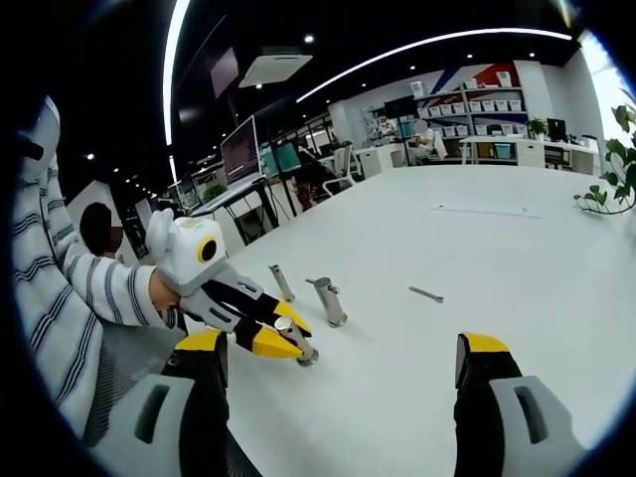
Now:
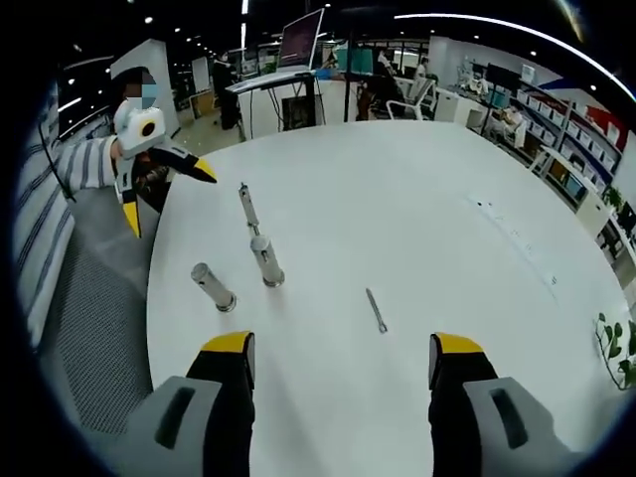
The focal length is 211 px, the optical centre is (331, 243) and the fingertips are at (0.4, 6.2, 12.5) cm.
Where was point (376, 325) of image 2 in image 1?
[432, 301]
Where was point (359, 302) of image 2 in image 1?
[409, 297]
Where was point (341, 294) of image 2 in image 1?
[395, 300]
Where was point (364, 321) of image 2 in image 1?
[422, 304]
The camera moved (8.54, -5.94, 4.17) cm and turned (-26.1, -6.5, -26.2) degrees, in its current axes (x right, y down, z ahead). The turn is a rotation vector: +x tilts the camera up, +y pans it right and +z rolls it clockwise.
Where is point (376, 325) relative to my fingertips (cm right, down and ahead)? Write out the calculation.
Same point in image 1: (432, 301)
Lens distortion: too large to triangulate
Depth ~ 19.3 cm
Right of the camera ~ 4.4 cm
Down from the camera ~ 8.1 cm
From the fingertips = (right, down, depth) - fingertips = (4.4, 8.1, 19.3) - (0.4, 6.2, 12.5) = (4.0, 1.9, 6.8) cm
Between the fingers? no
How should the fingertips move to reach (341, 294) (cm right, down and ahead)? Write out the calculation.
Same point in image 1: (395, 300)
Lens distortion: small
Without the rotation = (395, 300) rotated by (26.1, 6.5, 26.2) degrees = (408, 233)
Parallax in x = 408 - 341 = 67 px
Pixels from centre = 408 - 331 = 77 px
Depth = (focal length * move right - pixels from centre * move ahead) / parallax = (211 * 8.54 - 77 * 4.17) / 67 = (1801.94 - 321.09) / 67 = 1480.85 / 67 = 22.1 cm
Right of the camera ~ 1.1 cm
Down from the camera ~ 5.5 cm
From the fingertips = (right, down, depth) - fingertips = (1.1, 5.5, 22.1) - (0.4, 6.2, 12.5) = (0.7, -0.7, 9.6) cm
Between the fingers? no
